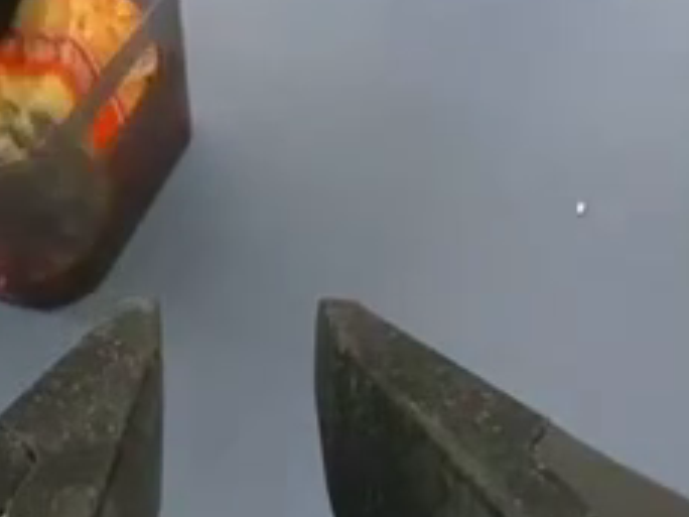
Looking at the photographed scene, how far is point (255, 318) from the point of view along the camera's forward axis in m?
0.357

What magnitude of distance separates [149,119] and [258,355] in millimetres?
105

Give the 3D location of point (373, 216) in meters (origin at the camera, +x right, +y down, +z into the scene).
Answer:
(0.009, -0.017, 0.385)

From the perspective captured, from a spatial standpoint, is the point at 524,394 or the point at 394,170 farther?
the point at 394,170

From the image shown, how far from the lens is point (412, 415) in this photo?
80mm

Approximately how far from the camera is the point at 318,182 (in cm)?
40.1

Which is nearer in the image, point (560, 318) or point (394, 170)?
point (560, 318)

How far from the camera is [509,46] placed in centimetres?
44.7

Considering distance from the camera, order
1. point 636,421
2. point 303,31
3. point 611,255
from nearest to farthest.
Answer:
point 636,421 → point 611,255 → point 303,31

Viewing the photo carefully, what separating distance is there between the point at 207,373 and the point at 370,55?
0.181 m

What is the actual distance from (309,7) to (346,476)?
414 millimetres

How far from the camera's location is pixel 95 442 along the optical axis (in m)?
0.071

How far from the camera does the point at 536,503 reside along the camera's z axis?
6.8 centimetres

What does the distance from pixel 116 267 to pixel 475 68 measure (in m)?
0.180

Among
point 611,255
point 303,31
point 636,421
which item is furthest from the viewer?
point 303,31

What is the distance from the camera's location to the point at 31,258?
1.127 feet

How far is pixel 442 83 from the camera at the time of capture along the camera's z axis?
0.434 metres

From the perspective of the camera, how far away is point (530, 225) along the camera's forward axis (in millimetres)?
377

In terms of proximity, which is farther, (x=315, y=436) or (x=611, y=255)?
(x=611, y=255)

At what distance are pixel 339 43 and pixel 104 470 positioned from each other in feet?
1.345

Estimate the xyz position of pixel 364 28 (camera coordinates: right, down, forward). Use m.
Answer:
(0.008, -0.109, 0.467)

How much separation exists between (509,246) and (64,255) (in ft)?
0.527

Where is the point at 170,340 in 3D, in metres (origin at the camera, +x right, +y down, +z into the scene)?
(-0.063, 0.030, 0.353)
